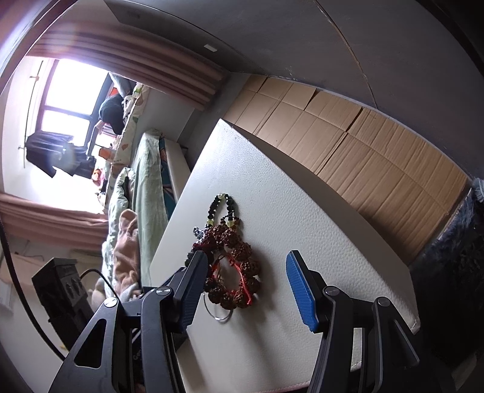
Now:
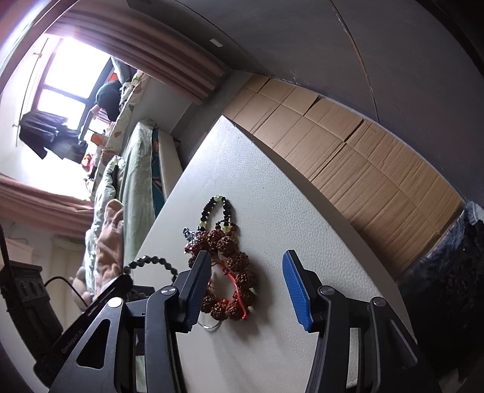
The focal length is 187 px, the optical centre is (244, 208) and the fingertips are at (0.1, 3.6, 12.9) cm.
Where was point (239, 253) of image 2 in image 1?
[242, 243]
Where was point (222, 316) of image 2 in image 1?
[230, 305]
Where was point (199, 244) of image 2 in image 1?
[206, 240]
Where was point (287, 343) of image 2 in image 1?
[292, 327]
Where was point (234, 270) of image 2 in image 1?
[238, 259]
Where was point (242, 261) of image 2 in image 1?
[245, 251]
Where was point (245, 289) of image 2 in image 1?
[249, 276]
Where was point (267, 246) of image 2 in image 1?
[269, 236]
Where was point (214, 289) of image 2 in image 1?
[222, 280]
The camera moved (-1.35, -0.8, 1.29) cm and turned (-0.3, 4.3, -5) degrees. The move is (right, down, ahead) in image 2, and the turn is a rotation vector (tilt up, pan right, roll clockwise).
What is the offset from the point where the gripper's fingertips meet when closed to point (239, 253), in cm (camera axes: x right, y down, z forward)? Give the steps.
Match in image 1: (242, 243)
Lens distortion: small
With the camera's turn undone = (242, 243) rotated by (0.3, -4.3, 5) degrees = (225, 241)
Disparity in x = 225 - 239 = -14 px
Pixels from centre = 225 - 244 = -19 px
Depth = (focal length * move right - pixels from centre * move ahead) / disparity = (187 * (-1.35) - (-19) * 1.29) / (-14) = (-252.45 - (-24.51)) / (-14) = -227.94 / (-14) = 16.3 cm
Right of the camera = (x - centre x) * depth / focal length = (239 - 244) * 16.3 / 187 = -0.4 cm
Down from the camera = (y - centre y) * depth / focal length = (253 - 208) * 16.3 / 187 = 3.9 cm
From the fingertips = (right, down, depth) - fingertips = (-0.4, 3.9, 16.3) - (0.1, 3.6, 12.9) = (-0.5, 0.3, 3.4) cm
Is that point where the fingertips would close? no
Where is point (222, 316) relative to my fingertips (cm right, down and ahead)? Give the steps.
Match in image 1: (230, 305)
Lens distortion: too large to triangulate
Estimated depth ≈ 15.3 cm
Right of the camera ≈ -2.1 cm
Down from the camera ≈ 10.2 cm
From the fingertips = (right, down, depth) - fingertips = (-2.1, 10.2, 15.3) - (0.1, 3.6, 12.9) = (-2.2, 6.6, 2.4) cm
Is that point where the fingertips would close? no
